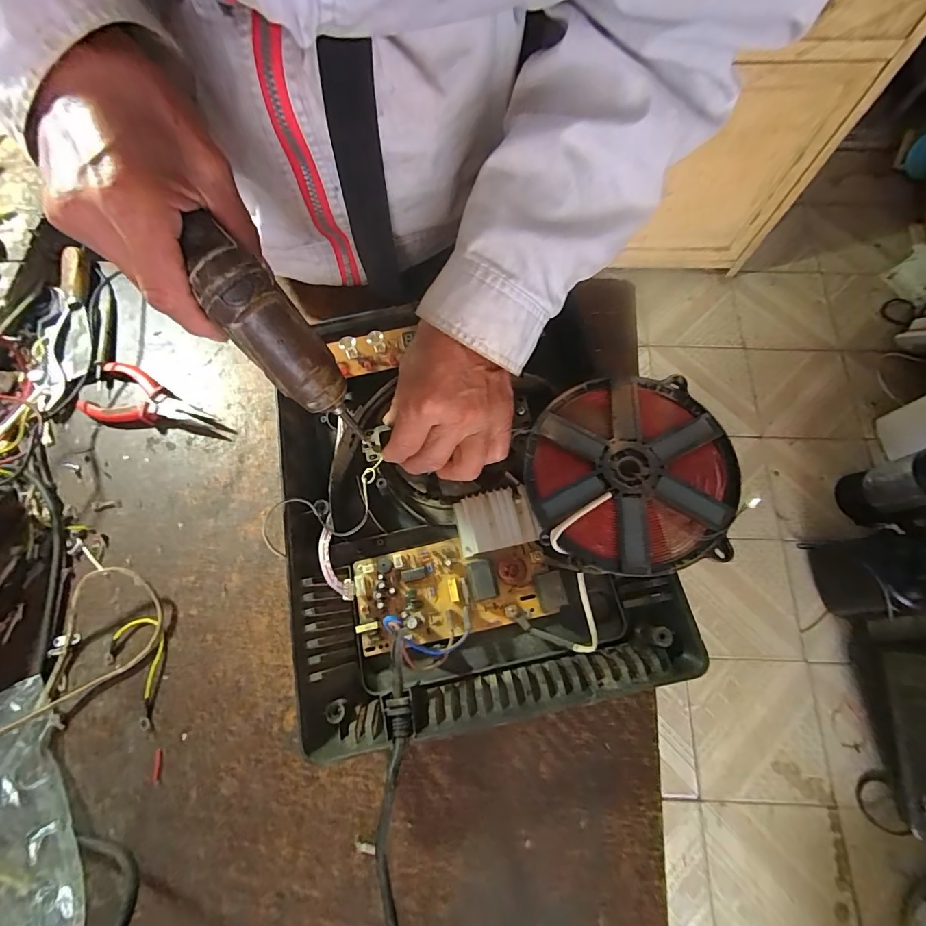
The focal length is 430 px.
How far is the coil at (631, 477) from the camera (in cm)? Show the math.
Edge pixels: (524, 476), (740, 476)
True span across the view ≈ 16.1 cm
Apparent span = 740 - 524 = 216 px
Distance from the camera = focal length × true span / apparent span = 430 × 16.1 / 216 = 32.1 cm
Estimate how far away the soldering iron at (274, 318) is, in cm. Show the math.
Edge pixels: (179, 242), (361, 430)
True span across the view ≈ 16.6 cm
Apparent span = √((361 - 179)² + (430 - 242)²) = 262 px
Distance from the camera = focal length × true span / apparent span = 430 × 16.6 / 262 = 27.2 cm
